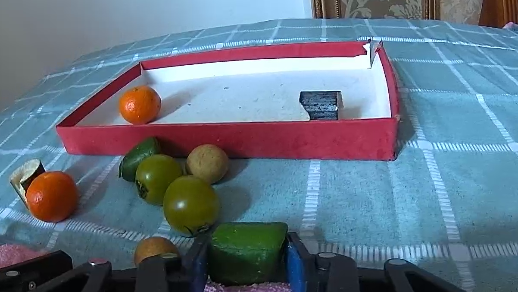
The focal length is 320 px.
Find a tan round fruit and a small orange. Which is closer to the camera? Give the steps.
Tan round fruit: at (207, 162), depth ≈ 21.8 cm
Small orange: at (139, 104), depth ≈ 30.4 cm
Compare the depths: 21.8 < 30.4
Answer: tan round fruit
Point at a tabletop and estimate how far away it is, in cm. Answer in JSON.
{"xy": [466, 187], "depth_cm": 18.2}
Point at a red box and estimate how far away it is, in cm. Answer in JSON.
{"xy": [232, 141], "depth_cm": 23.5}
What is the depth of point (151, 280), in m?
0.077
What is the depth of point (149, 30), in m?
0.898
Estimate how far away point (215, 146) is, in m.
0.226
